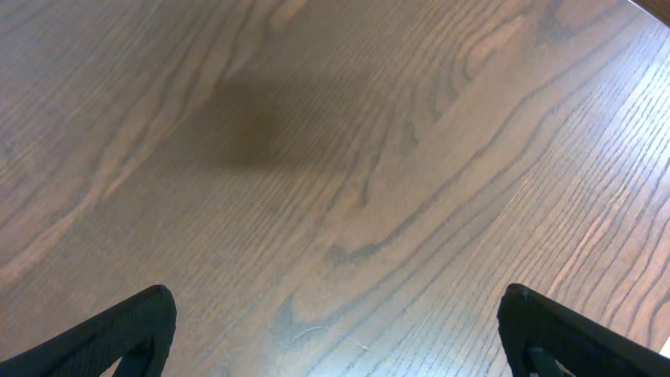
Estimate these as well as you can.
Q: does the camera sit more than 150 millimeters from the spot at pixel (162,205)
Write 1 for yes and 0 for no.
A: 1
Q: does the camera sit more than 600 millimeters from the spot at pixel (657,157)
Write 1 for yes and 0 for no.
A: 0
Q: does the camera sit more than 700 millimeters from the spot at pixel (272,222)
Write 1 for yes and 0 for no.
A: 0
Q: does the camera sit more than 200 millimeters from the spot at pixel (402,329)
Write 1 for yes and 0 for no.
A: 1
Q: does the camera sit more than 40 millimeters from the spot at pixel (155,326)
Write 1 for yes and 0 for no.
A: 1
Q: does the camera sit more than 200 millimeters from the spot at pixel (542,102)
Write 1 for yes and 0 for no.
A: 1
